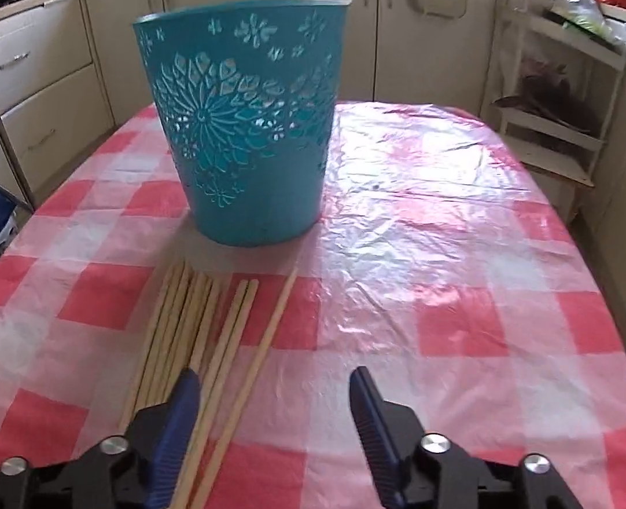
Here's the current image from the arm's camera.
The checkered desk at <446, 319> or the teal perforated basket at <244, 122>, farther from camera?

checkered desk

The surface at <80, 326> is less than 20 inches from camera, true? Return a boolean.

true

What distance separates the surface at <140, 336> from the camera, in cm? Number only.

19.2

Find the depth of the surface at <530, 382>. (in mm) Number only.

172

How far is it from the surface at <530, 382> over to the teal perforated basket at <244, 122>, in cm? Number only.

21.8

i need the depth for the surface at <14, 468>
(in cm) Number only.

5.0

